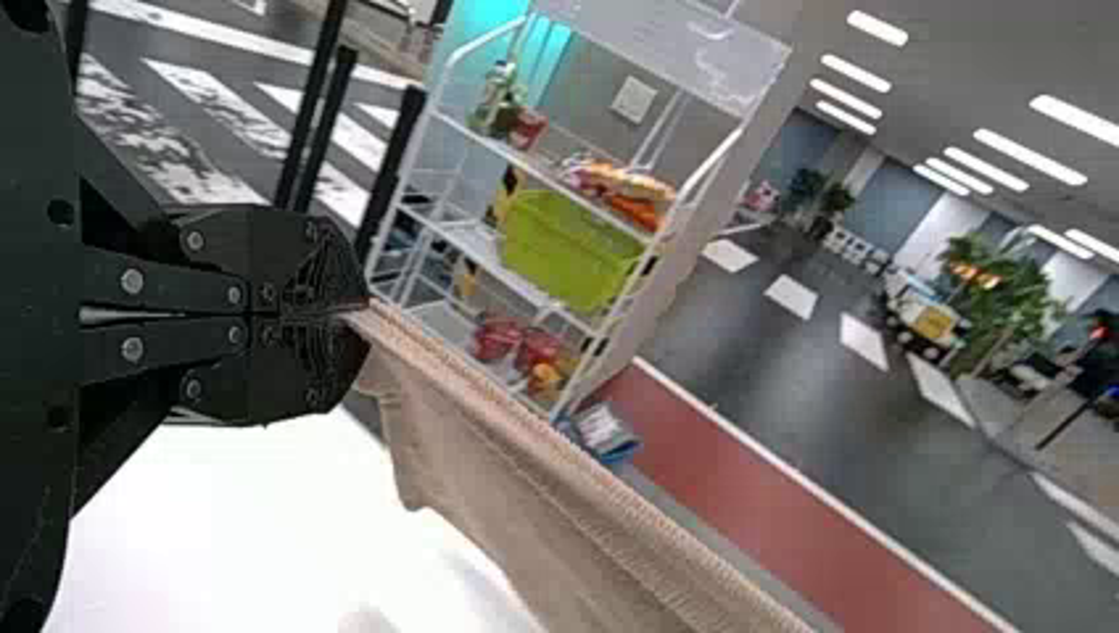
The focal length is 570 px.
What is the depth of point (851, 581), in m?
2.15
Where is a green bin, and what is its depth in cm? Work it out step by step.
Pixel: (566, 249)
Edges: (510, 215), (622, 285)
Size in pixels = √((622 - 510)² + (285 - 215)²) = 132 px
True size ≈ 34.5 cm
Distance from the camera = focal length · true size / size in pixels = 570 · 34.5 / 132 = 149.0 cm
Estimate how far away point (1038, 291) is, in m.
7.00
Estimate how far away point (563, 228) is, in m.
1.46
